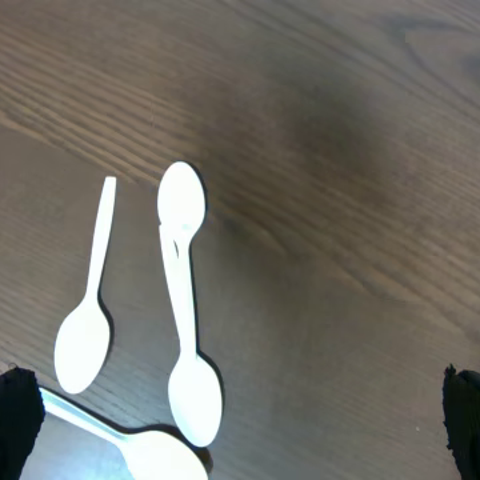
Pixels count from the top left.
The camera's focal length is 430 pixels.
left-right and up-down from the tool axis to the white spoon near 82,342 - left by 11.7 cm and down by 13.8 cm
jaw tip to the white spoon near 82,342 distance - 26.0 cm
